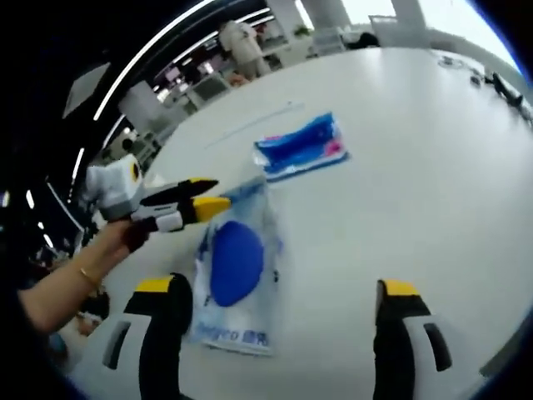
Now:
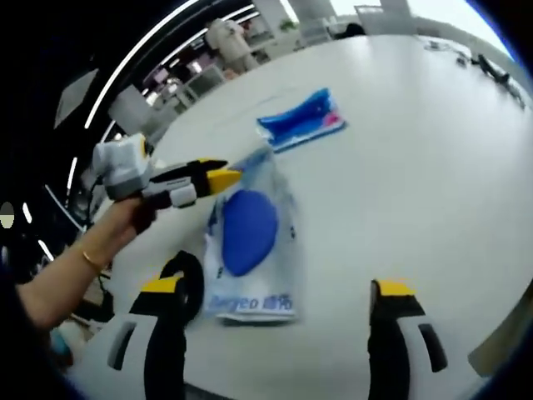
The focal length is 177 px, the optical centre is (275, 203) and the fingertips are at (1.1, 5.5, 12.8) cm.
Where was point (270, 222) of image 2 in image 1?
[256, 260]
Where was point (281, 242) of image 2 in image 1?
[263, 283]
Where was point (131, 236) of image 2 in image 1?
[124, 254]
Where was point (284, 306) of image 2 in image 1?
[261, 342]
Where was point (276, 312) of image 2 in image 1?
[254, 346]
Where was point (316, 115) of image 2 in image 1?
[317, 141]
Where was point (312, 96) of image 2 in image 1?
[315, 120]
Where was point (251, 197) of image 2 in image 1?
[241, 230]
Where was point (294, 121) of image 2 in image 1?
[294, 146]
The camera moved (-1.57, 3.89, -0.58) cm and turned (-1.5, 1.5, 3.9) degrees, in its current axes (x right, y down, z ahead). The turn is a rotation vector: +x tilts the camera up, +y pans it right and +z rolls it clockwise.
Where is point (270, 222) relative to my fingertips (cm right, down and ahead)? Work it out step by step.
Same point in image 1: (256, 260)
Lens distortion: too large to triangulate
Estimated depth ~ 18.9 cm
Right of the camera = (x - centre x) * depth / focal length = (270 - 275) * 18.9 / 177 = -0.5 cm
Down from the camera = (y - centre y) * depth / focal length = (222 - 203) * 18.9 / 177 = 2.0 cm
From the fingertips = (right, down, depth) - fingertips = (-0.5, 2.0, 18.9) - (1.1, 5.5, 12.8) = (-1.6, -3.5, 6.1) cm
Between the fingers? no
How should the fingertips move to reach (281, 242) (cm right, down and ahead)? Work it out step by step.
Same point in image 1: (263, 283)
Lens distortion: too large to triangulate
Estimated depth ~ 17.6 cm
Right of the camera = (x - centre x) * depth / focal length = (281 - 275) * 17.6 / 177 = 0.6 cm
Down from the camera = (y - centre y) * depth / focal length = (242 - 203) * 17.6 / 177 = 3.9 cm
From the fingertips = (right, down, depth) - fingertips = (0.6, 3.9, 17.6) - (1.1, 5.5, 12.8) = (-0.5, -1.6, 4.8) cm
Between the fingers? no
